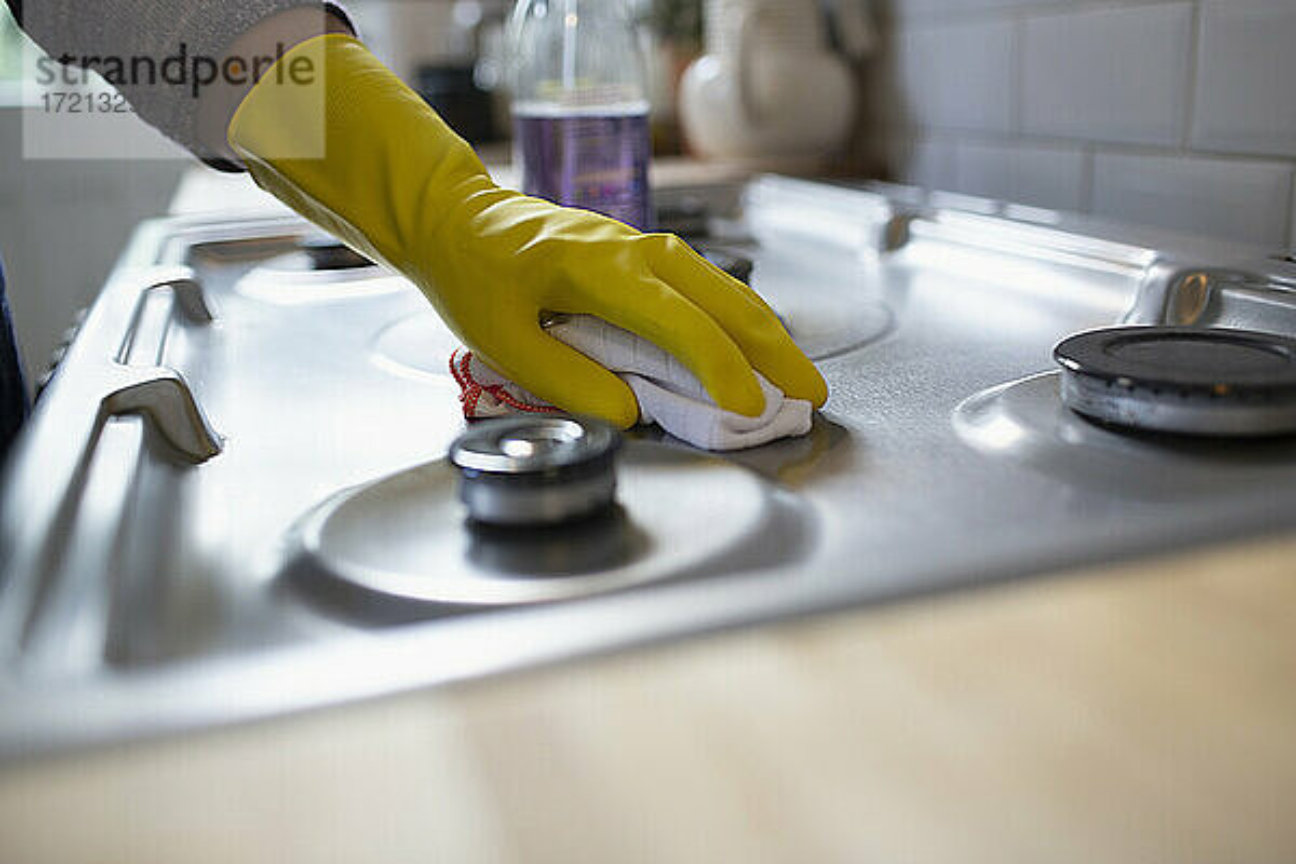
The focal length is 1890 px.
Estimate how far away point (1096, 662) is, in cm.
49.8
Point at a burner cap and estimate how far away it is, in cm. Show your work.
Location: (536, 469)
Edges: (461, 474), (614, 465)
Apparent span = √((614 − 461)² + (474 − 465)²) = 153 px
True span ≈ 4.9 cm
Distance from the camera = focal length × true span ÷ apparent span = 1890 × 4.9 ÷ 153 = 60.5 cm
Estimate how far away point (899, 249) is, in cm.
114.7
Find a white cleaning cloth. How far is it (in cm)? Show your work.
Location: (649, 385)
Edges: (450, 359), (808, 420)
Apparent span = √((808 − 450)² + (420 − 359)²) = 363 px
True span ≈ 14.0 cm
Distance from the camera = focal length × true span ÷ apparent span = 1890 × 14.0 ÷ 363 = 72.9 cm
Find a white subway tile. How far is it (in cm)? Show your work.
Location: (1195, 195)
Edges: (1094, 182), (1288, 206)
Apparent span = √((1288 − 1094)² + (206 − 182)²) = 195 px
True span ≈ 11.9 cm
Distance from the camera = focal length × true span ÷ apparent span = 1890 × 11.9 ÷ 195 = 115.3 cm
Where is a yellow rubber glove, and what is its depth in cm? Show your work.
Location: (502, 243)
Edges: (247, 100), (821, 402)
Apparent span = √((821 − 247)² + (402 − 100)²) = 649 px
True span ≈ 26.7 cm
Distance from the camera = focal length × true span ÷ apparent span = 1890 × 26.7 ÷ 649 = 77.8 cm
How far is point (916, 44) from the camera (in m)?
1.488
